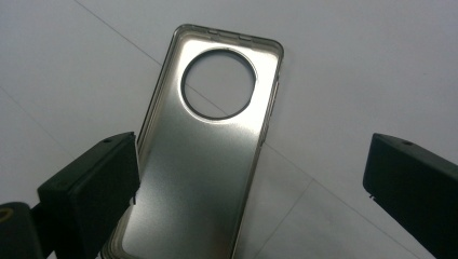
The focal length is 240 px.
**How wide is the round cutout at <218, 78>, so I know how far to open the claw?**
~51 mm

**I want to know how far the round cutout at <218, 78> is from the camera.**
~169 mm

